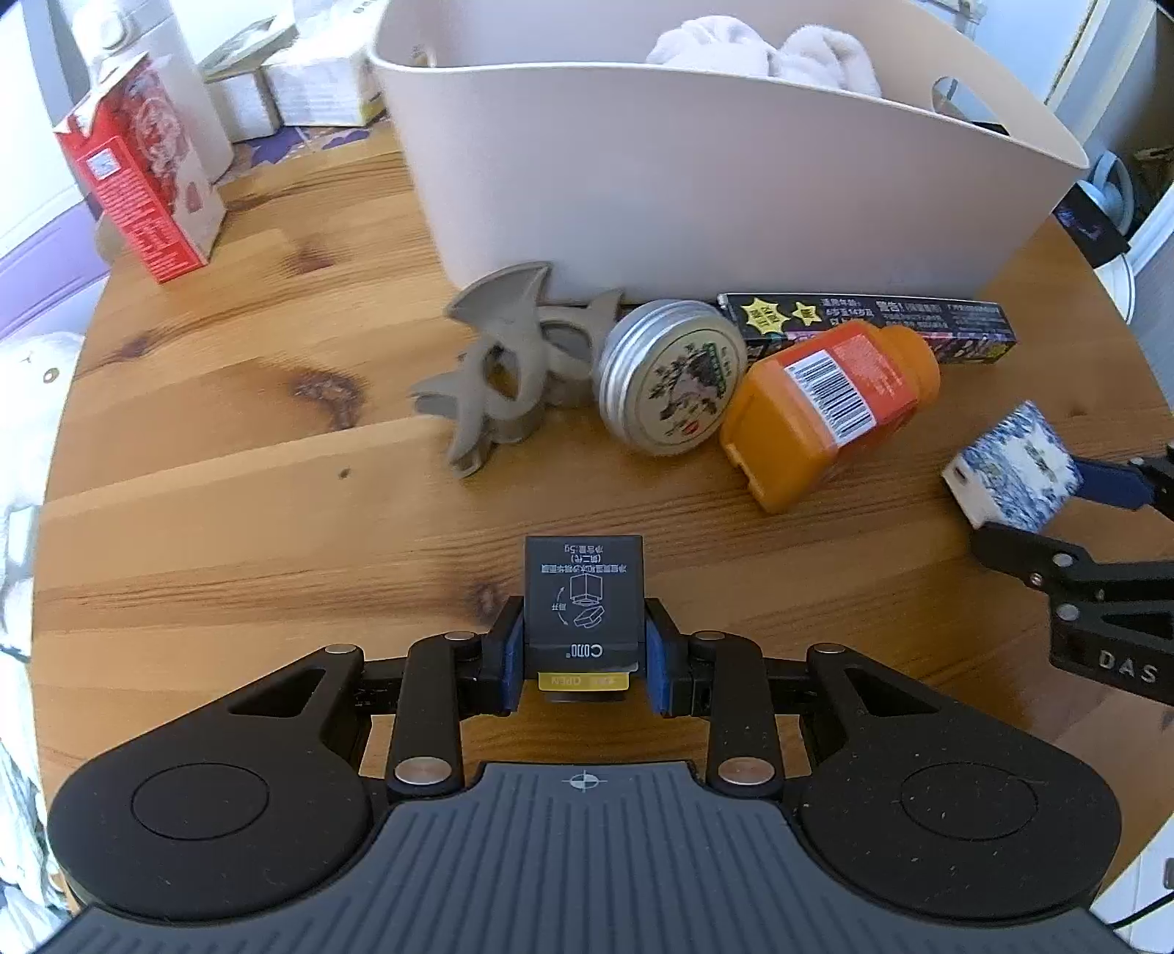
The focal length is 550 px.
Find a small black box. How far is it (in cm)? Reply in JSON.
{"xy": [585, 584], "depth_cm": 13.0}
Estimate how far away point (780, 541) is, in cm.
18.2
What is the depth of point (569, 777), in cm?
6.3
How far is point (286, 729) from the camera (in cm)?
6.1
